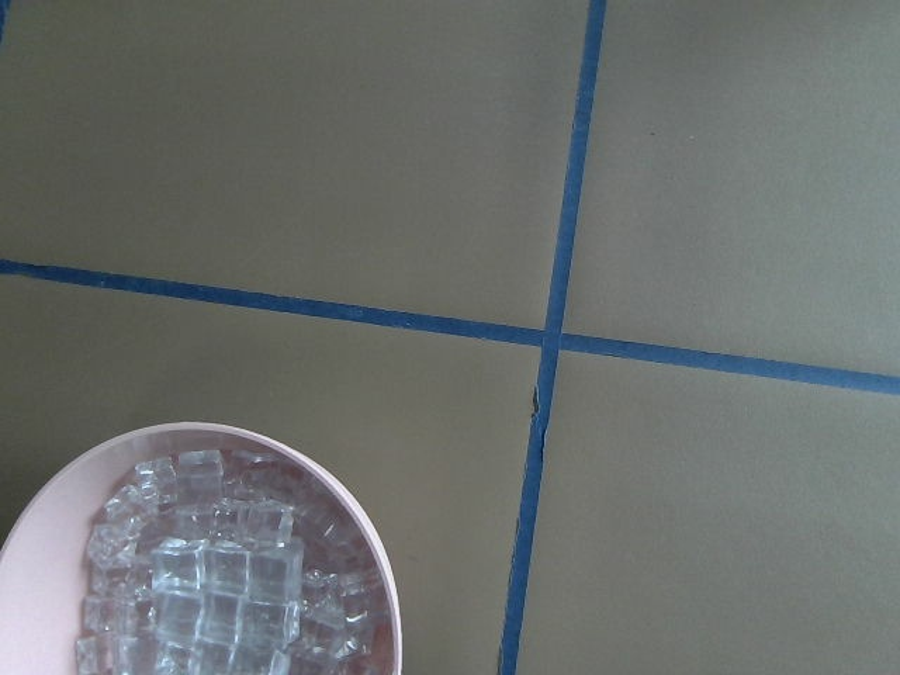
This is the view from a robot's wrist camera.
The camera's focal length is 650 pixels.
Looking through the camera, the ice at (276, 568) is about 33.6 cm away.
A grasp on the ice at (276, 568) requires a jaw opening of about 2.6 cm.
